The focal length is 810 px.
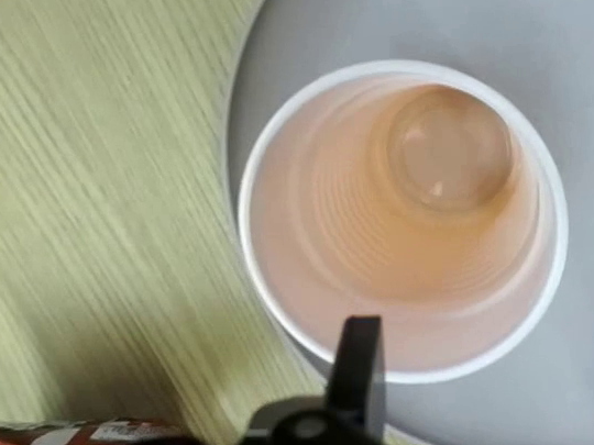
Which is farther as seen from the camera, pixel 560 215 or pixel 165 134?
pixel 165 134

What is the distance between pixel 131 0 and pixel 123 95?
39 mm

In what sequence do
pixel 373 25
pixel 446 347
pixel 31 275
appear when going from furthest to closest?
1. pixel 31 275
2. pixel 373 25
3. pixel 446 347

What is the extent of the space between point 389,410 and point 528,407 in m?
0.064

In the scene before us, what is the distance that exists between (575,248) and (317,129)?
0.447 feet

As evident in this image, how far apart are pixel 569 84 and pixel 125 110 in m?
0.188

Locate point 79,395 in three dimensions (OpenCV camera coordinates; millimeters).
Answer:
(-103, 84, 413)

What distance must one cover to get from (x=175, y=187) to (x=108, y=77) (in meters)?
0.053

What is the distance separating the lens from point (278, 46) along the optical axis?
1.123 ft

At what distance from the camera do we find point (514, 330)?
225mm

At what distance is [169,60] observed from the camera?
358mm

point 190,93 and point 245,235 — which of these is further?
point 190,93

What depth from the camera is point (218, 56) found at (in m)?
0.352

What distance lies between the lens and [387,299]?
0.936ft

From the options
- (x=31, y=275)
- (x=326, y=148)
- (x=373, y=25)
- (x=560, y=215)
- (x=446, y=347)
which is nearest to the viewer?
(x=560, y=215)

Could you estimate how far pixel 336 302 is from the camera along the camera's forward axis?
0.275 metres

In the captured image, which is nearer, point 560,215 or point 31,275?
point 560,215

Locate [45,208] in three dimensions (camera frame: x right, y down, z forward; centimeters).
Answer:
(-11.0, -0.6, 39.0)

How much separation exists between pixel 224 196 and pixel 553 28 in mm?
157

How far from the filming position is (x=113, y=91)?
0.368 meters

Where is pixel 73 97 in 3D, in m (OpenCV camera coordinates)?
(-0.093, -0.053, 0.373)

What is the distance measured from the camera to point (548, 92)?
12.58 inches

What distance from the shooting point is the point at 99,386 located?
0.409 metres
